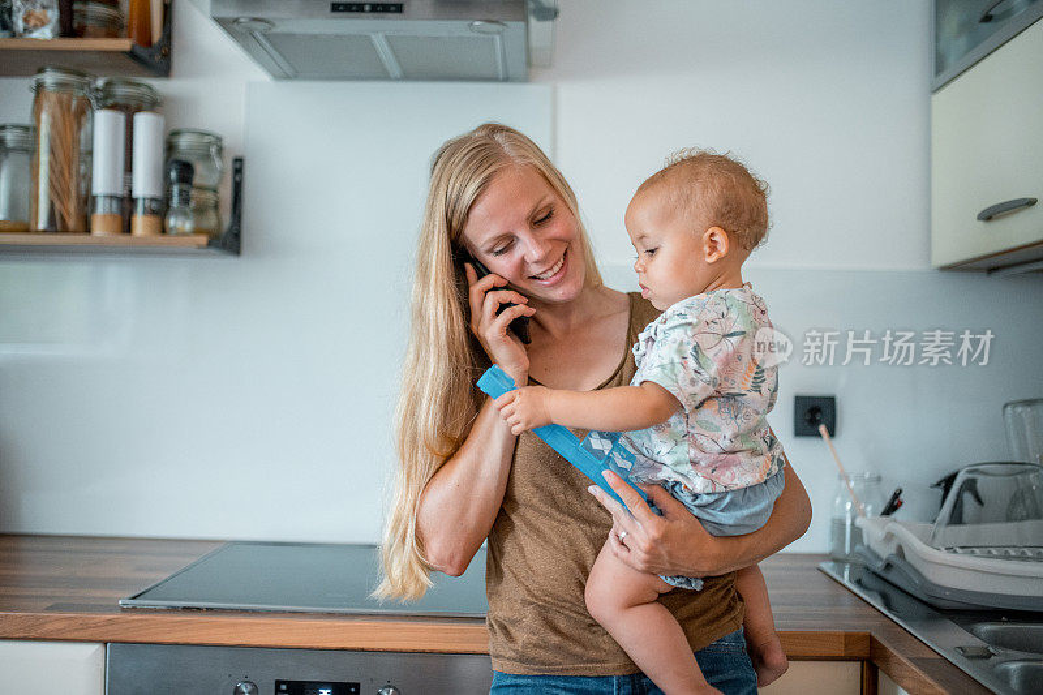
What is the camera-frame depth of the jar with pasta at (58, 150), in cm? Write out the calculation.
Opposite edges: (62, 69), (62, 232)
Real span parallel to the image plane ≈ 33.4 cm
Span in the image = 232 − 69 = 163 px
Focal length ≈ 840 px
Distance from the camera = focal length × real span / span in the image = 840 × 33.4 / 163 = 172.1 cm
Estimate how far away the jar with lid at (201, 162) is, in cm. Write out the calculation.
Opposite edges: (195, 128), (195, 187)
Real span parallel to the image plane ≈ 12.7 cm
Span in the image = 187 − 128 = 59 px
Distance from the camera = focal length × real span / span in the image = 840 × 12.7 / 59 = 180.8 cm
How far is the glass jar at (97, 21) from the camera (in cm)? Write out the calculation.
Opposite edges: (72, 19), (123, 19)
Real span parallel to the image plane ≈ 10.7 cm
Span in the image = 123 − 72 = 51 px
Distance from the camera = focal length × real span / span in the image = 840 × 10.7 / 51 = 176.2 cm
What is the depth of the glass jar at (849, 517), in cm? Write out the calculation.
Opposite edges: (863, 472), (845, 559)
Real span parallel to the image plane ≈ 18.9 cm
Span in the image = √((863 − 845)² + (559 − 472)²) = 89 px
Distance from the camera = focal length × real span / span in the image = 840 × 18.9 / 89 = 178.4 cm
